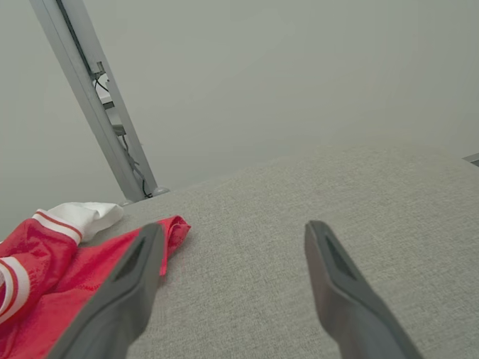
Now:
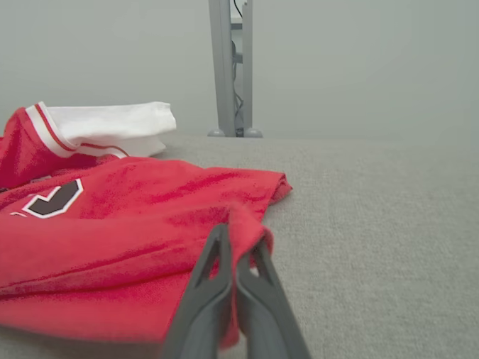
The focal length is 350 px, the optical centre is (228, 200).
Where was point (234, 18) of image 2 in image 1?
[104, 98]
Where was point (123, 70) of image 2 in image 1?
[9, 178]
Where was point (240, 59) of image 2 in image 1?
[122, 131]
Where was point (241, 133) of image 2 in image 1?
[150, 194]
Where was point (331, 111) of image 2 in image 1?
[223, 148]
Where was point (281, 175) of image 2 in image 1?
[173, 219]
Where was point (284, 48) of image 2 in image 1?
[159, 108]
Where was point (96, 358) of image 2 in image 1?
out of view
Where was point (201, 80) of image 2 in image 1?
[93, 161]
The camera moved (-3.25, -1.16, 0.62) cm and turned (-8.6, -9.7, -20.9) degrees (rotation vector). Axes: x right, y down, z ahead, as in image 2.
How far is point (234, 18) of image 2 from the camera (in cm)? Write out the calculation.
Match in image 1: (104, 98)
Lens distortion: small
Without the rotation = (104, 98) rotated by (8.6, 9.7, 20.9) degrees = (215, 15)
Parallax in x = 215 - 234 = -19 px
Pixels from centre = 215 - 228 = -13 px
Depth = (focal length * move right - pixels from centre * move ahead) / parallax = (350 * (-3.25) - (-13) * 0.62) / (-19) = (-1137.5 - (-8.06)) / (-19) = -1129.44 / (-19) = 59.4 cm
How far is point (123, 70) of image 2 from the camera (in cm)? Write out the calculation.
Match in image 1: (9, 178)
Lens distortion: small
Without the rotation = (9, 178) rotated by (8.6, 9.7, 20.9) degrees = (107, 66)
Parallax in x = 107 - 123 = -16 px
Pixels from centre = 107 - 228 = -121 px
Depth = (focal length * move right - pixels from centre * move ahead) / parallax = (350 * (-3.25) - (-121) * 0.62) / (-16) = (-1137.5 - (-75.02)) / (-16) = -1062.48 / (-16) = 66.4 cm
